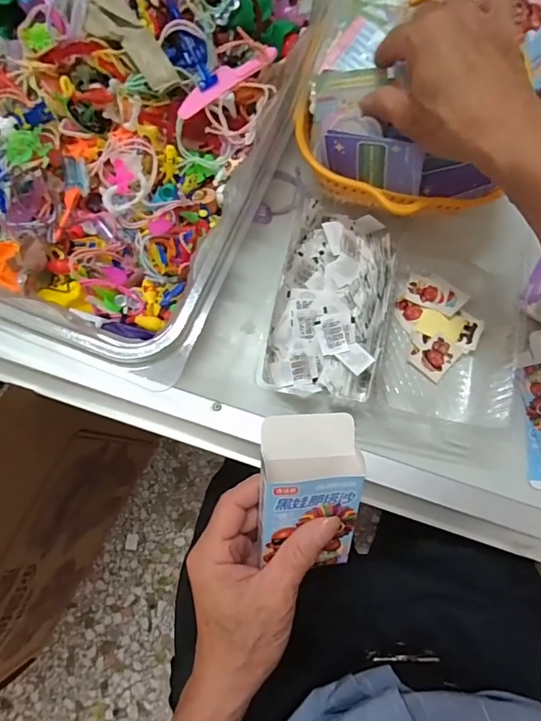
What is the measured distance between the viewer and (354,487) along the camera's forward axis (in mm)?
300

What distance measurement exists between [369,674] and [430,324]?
0.988ft

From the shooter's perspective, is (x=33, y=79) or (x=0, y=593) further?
(x=0, y=593)

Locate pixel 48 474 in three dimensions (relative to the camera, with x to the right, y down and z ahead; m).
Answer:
(-0.294, 0.151, 0.599)

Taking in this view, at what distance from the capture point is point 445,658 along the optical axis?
42.7 cm

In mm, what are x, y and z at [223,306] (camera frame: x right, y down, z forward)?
(-47, -53, 445)

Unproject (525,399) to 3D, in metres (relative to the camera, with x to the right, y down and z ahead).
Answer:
(0.235, 0.036, 0.417)

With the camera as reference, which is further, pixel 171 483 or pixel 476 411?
pixel 171 483

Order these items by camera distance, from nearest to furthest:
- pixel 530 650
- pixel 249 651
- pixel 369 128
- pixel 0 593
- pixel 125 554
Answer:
pixel 249 651 < pixel 369 128 < pixel 530 650 < pixel 0 593 < pixel 125 554

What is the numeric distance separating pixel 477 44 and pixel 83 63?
1.029ft

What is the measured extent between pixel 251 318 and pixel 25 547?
1.603 ft

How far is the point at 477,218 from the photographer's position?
43.6 cm

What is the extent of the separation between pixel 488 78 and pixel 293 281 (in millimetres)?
192

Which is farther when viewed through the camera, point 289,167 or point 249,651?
point 289,167

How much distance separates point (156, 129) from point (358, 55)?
0.189 m

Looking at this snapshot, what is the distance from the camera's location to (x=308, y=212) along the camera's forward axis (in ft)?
1.294

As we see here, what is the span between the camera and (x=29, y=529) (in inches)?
24.18

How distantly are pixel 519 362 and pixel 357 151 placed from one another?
0.243m

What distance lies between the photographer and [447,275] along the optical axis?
1.445 ft

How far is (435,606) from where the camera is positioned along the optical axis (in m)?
0.454

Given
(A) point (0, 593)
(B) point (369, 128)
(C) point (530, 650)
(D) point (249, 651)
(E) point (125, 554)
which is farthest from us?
(E) point (125, 554)

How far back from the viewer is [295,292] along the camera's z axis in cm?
39.2

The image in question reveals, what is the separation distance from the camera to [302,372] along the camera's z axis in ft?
1.308
